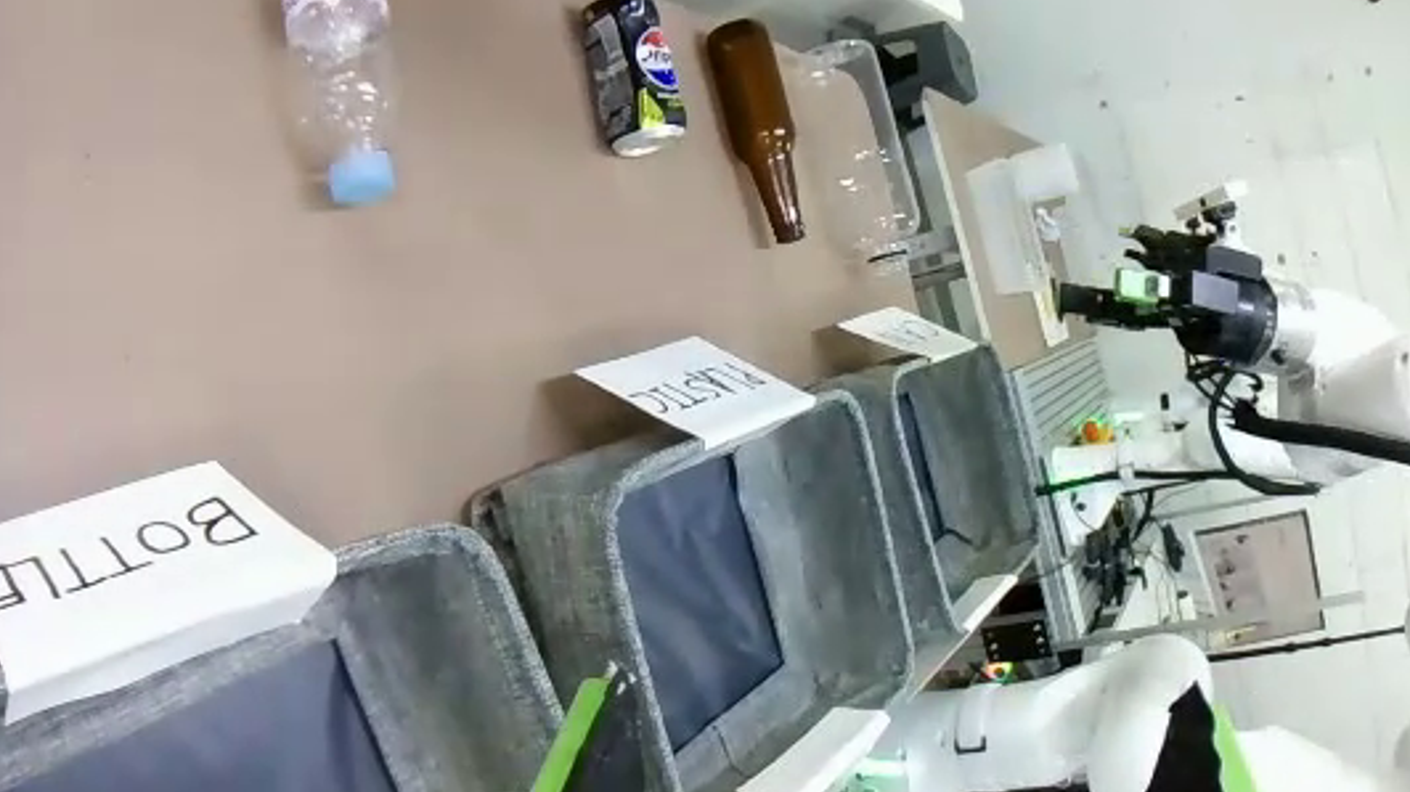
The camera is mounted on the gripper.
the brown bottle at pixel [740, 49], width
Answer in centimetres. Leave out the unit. 5.6
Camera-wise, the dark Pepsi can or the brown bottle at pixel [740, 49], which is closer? dark Pepsi can
